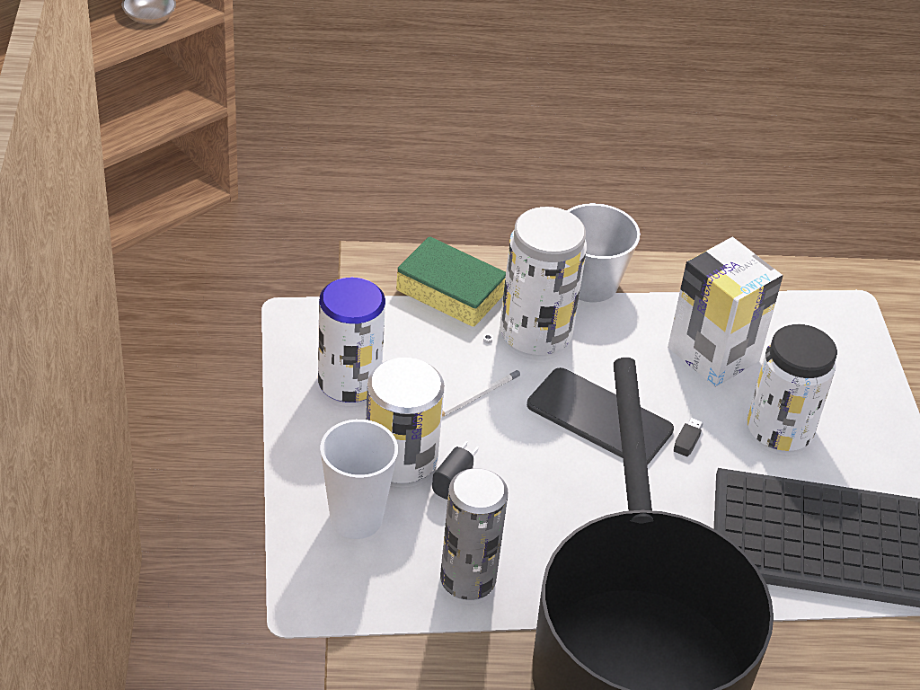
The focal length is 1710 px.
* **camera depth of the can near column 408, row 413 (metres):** 1.62
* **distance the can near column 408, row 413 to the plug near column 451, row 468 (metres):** 0.08
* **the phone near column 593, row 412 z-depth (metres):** 1.77
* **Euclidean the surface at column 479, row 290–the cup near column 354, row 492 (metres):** 0.35
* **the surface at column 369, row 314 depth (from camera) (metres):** 1.69
